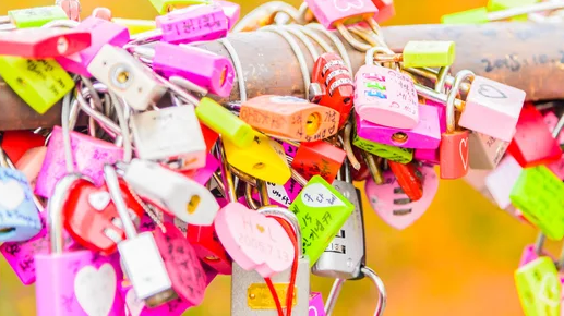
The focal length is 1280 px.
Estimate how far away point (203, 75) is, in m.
0.608
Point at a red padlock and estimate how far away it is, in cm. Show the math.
Position in the image: (97, 216)
Edge pixels: (68, 195), (124, 237)
Size in pixels = √((124 − 68)² + (237 − 195)²) = 70 px
Actual size ≈ 3.2 cm
Distance from the camera = focal length × actual size / size in pixels = 1280 × 3.2 / 70 = 58.5 cm
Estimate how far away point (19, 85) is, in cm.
58.9
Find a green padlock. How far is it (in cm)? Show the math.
Position in the image: (320, 216)
Edge pixels: (311, 266), (323, 179)
Size in pixels = √((323 − 311)² + (266 − 179)²) = 88 px
Actual size ≈ 4.5 cm
Distance from the camera = focal length × actual size / size in pixels = 1280 × 4.5 / 88 = 65.5 cm
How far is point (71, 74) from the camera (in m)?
0.610
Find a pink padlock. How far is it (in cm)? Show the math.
Position in the image: (194, 67)
Edge pixels: (155, 52), (234, 81)
Size in pixels = √((234 − 155)² + (81 − 52)²) = 84 px
Actual size ≈ 4.0 cm
Distance from the camera = focal length × actual size / size in pixels = 1280 × 4.0 / 84 = 61.0 cm
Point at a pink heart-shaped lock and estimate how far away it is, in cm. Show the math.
Position in the image: (254, 240)
Edge pixels: (217, 213), (289, 266)
Size in pixels = √((289 − 217)² + (266 − 213)²) = 89 px
Actual size ≈ 4.3 cm
Distance from the camera = focal length × actual size / size in pixels = 1280 × 4.3 / 89 = 61.8 cm
